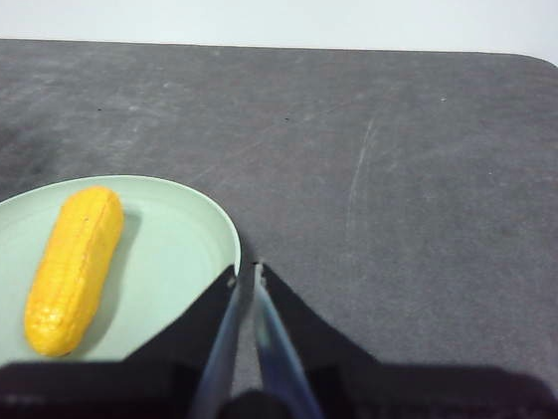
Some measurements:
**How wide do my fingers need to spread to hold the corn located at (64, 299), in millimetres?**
38 millimetres

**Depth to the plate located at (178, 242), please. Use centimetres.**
32.7 centimetres

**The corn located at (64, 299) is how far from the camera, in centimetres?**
24.3 centimetres

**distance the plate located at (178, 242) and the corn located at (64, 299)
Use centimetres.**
9.9 centimetres

